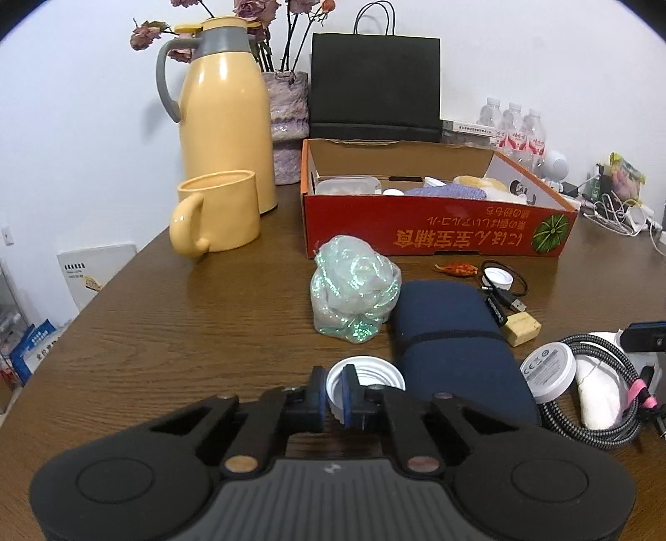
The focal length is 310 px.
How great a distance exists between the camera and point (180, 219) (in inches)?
10.36

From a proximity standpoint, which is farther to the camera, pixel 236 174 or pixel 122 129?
pixel 122 129

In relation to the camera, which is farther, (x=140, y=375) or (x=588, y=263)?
(x=588, y=263)

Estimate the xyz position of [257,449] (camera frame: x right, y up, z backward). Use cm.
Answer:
(-1.8, -3.5, -6.5)

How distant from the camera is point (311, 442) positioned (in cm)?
14.3

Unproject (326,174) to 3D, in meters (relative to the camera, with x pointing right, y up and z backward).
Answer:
(-0.012, 0.201, -0.465)

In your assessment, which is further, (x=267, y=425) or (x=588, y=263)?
(x=588, y=263)

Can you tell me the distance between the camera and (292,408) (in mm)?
94

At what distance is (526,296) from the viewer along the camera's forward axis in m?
0.250

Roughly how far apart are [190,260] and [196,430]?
0.288 metres

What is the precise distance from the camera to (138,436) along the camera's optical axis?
0.200 feet

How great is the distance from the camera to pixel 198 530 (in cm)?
3.8

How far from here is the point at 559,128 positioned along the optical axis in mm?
567

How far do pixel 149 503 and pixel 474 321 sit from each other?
184mm

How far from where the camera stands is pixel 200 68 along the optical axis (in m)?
0.298

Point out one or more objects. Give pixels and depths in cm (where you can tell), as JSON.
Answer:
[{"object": "white cap", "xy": [366, 382]}, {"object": "navy pouch", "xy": [453, 333], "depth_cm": 16.8}]

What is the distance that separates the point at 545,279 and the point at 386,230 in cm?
18.4

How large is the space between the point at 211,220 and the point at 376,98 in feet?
1.365
